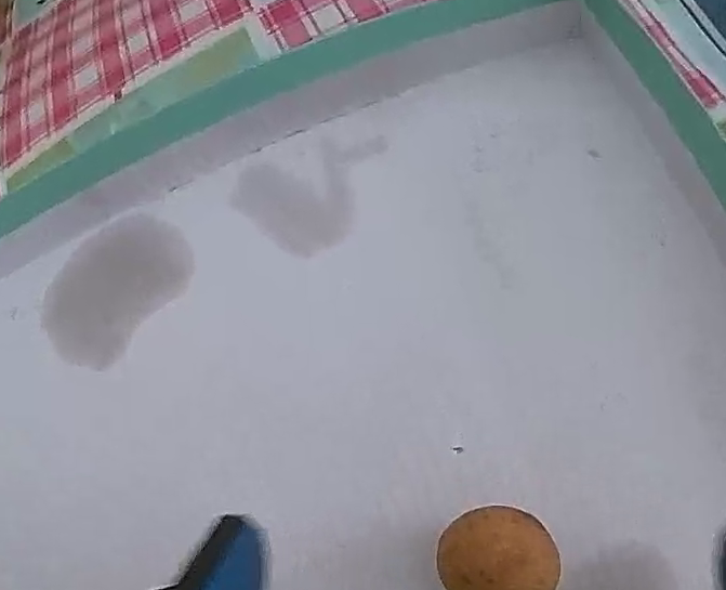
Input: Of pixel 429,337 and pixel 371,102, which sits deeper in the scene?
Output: Pixel 371,102.
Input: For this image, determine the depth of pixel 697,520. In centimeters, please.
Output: 14 cm.
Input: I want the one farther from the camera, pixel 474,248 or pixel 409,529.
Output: Pixel 474,248.
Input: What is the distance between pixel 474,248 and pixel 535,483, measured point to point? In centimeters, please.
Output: 7 cm.
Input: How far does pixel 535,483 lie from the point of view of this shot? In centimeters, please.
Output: 15 cm.
